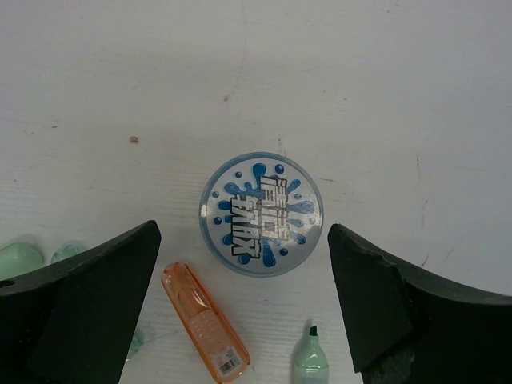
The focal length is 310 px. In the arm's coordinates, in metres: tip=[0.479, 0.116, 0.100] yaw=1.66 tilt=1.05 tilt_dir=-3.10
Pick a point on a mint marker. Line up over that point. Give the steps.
Mint marker: pixel (312, 366)
Where the gripper would land: (242, 232)
Error right in the image ≈ 0.051 m
Error up in the image ≈ -0.087 m
Image right, in the arm's axes = (cos(yaw), sin(yaw)) = (cos(1.66), sin(1.66)) = (-0.089, 0.996)
Image up, in the arm's axes = (-sin(yaw), cos(yaw)) = (-0.996, -0.089)
Move = error right × image right + error up × image up = 0.051 × (-0.089, 0.996) + (-0.087) × (-0.996, -0.089) = (0.082, 0.059) m
New position = tip + move = (0.479, 0.116) + (0.082, 0.059) = (0.561, 0.175) m
Length of the move = √(0.082² + 0.059²) = 0.101 m
Lined up to begin with (within 0.02 m)? 0.101 ≥ 0.02, so no
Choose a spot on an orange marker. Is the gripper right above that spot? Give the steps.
Orange marker: pixel (225, 355)
Where the gripper would land: (242, 232)
Error right in the image ≈ -0.008 m
Error up in the image ≈ -0.078 m
Image right, in the arm's axes = (cos(yaw), sin(yaw)) = (cos(1.66), sin(1.66)) = (-0.089, 0.996)
Image up, in the arm's axes = (-sin(yaw), cos(yaw)) = (-0.996, -0.089)
Move = error right × image right + error up × image up = -0.008 × (-0.089, 0.996) + (-0.078) × (-0.996, -0.089) = (0.078, -0.001) m
New position = tip + move = (0.479, 0.116) + (0.078, -0.001) = (0.557, 0.115) m
Length of the move = √(0.078² + (-0.001)²) = 0.078 m
Lined up (within 0.02 m)? 0.078 ≥ 0.02, so no
